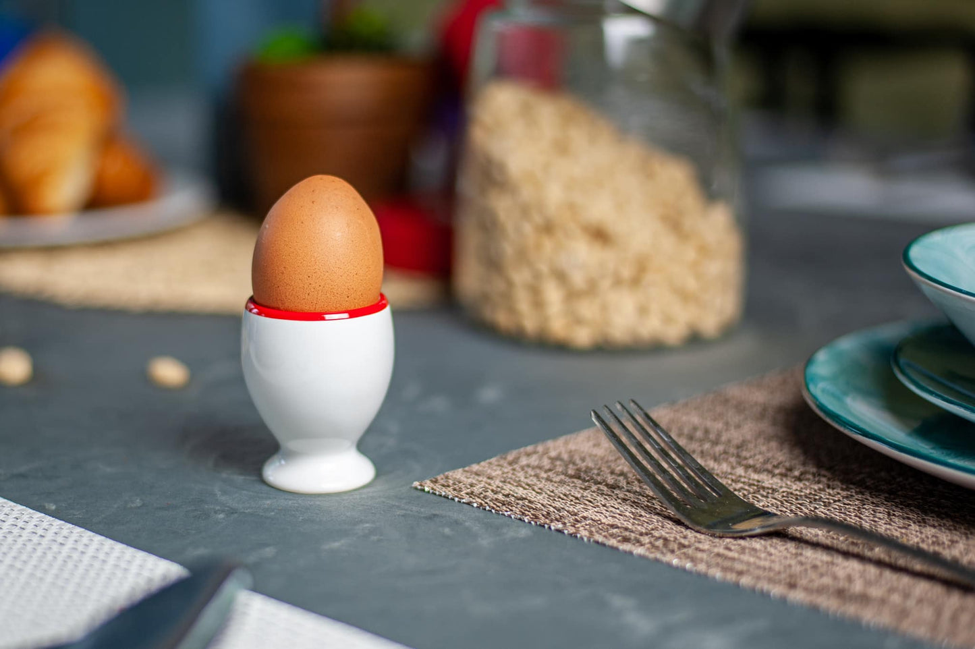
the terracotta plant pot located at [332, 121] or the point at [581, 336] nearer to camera the point at [581, 336]
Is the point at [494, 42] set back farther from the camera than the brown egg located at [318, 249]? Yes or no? yes
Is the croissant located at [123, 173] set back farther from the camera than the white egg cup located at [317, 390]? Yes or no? yes
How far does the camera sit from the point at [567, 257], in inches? roughly 27.6 inches
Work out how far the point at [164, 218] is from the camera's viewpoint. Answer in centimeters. roughly 90.9 centimeters
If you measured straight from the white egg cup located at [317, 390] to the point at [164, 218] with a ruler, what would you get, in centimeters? roughly 41.3 centimeters
